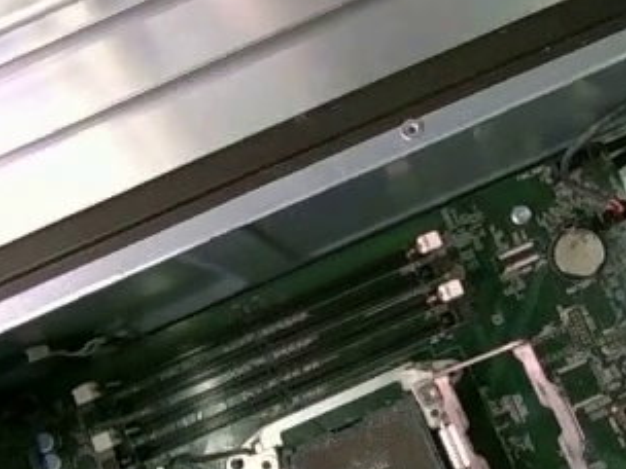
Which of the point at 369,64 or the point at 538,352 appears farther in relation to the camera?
the point at 369,64

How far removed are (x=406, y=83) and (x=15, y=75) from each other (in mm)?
262

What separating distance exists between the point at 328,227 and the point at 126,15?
0.164 metres

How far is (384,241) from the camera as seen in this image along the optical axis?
0.332 meters

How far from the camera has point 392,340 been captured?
327 mm

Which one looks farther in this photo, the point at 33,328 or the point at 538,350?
the point at 538,350

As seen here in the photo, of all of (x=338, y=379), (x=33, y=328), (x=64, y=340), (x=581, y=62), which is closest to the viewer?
(x=581, y=62)

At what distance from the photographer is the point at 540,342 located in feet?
1.051

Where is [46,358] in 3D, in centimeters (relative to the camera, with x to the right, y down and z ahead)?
(-9.9, 4.7, 31.5)

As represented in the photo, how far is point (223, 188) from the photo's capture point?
192 mm

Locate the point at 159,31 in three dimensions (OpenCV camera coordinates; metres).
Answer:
(-0.069, -0.092, 0.388)

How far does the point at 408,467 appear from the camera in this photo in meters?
0.317

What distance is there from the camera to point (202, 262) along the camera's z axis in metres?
0.264

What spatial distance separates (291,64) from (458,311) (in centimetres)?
14.0

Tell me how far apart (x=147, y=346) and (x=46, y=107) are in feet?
0.415

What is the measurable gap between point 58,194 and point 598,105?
23.9 centimetres

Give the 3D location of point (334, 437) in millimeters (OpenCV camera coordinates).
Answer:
(9, 81, 324)

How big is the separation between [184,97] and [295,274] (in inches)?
4.07

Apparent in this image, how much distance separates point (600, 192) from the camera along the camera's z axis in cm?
32.5

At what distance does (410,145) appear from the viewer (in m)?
0.188

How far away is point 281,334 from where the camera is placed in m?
0.333

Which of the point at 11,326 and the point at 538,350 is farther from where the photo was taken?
the point at 538,350

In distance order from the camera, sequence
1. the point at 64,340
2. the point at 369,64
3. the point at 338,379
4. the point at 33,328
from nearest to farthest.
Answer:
the point at 33,328, the point at 64,340, the point at 338,379, the point at 369,64
